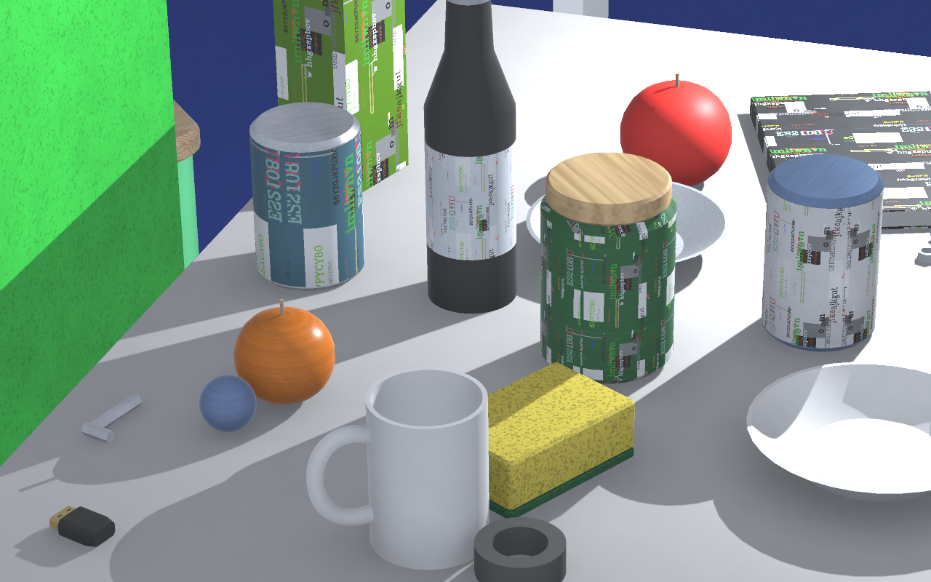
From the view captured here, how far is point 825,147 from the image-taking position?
2037 millimetres

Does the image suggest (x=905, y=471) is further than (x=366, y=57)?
No

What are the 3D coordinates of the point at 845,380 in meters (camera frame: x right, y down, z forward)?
(0.236, 0.056, 1.727)

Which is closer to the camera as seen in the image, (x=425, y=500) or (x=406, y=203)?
(x=425, y=500)

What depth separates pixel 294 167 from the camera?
183.3 cm

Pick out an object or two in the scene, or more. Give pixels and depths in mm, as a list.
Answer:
- book [860,135]: 2054 mm

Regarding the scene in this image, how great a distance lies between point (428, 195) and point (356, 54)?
17.6cm

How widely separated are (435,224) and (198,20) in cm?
272.0

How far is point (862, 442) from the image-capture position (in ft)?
5.542

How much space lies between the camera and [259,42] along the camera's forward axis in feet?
14.451

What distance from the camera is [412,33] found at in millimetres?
2276

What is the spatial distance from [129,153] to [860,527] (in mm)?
994

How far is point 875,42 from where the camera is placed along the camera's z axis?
4.374m

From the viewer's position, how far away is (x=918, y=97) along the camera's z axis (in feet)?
6.933

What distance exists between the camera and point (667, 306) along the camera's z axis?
1755 millimetres

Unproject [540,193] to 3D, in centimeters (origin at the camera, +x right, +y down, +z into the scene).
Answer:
(5.4, -7.1, 200.9)

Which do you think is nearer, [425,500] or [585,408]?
[425,500]

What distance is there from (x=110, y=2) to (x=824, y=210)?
2.673ft
